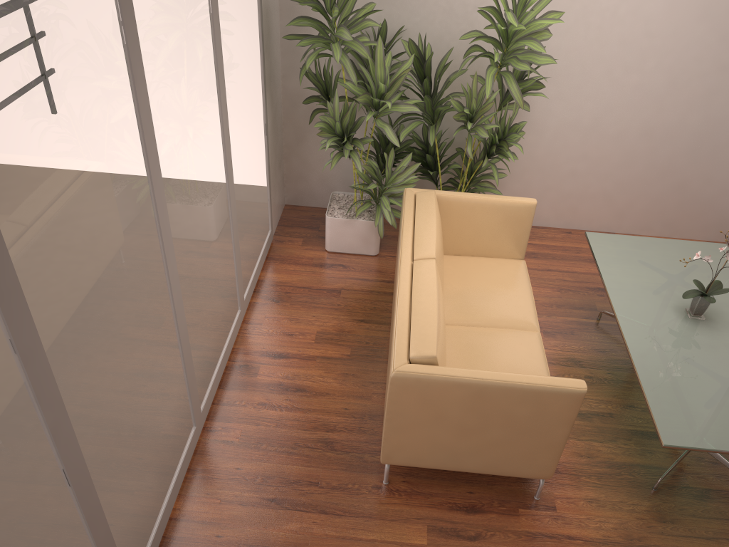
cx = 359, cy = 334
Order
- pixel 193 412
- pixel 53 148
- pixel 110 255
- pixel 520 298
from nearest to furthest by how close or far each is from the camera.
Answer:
pixel 53 148 → pixel 110 255 → pixel 193 412 → pixel 520 298

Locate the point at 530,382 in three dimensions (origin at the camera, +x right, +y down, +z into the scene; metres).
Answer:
(0.74, 0.21, 2.74)

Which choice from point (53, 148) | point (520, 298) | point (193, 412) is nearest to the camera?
point (53, 148)

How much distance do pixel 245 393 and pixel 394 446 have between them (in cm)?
109

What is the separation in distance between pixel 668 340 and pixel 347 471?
1866mm

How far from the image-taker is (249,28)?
145 inches

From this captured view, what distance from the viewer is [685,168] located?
4958mm

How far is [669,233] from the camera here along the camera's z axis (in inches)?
210

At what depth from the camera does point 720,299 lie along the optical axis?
370 cm

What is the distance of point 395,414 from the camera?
2904 mm

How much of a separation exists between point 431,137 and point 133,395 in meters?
2.74

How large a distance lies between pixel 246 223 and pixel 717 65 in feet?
11.5

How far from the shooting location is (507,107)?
4269 mm

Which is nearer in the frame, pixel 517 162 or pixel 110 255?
pixel 110 255

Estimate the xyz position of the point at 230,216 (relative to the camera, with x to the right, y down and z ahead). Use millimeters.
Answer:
(-754, -684, 3656)

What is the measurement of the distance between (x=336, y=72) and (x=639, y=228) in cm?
283

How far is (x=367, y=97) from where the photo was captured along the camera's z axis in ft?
13.0

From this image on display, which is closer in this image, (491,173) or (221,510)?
(221,510)

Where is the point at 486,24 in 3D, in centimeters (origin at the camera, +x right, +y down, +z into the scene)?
(89, -218, 443)

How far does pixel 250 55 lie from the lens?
3772 millimetres

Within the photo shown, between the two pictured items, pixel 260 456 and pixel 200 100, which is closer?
pixel 200 100

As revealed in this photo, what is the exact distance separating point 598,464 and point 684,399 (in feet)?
2.01

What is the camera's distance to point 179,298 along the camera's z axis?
287 cm
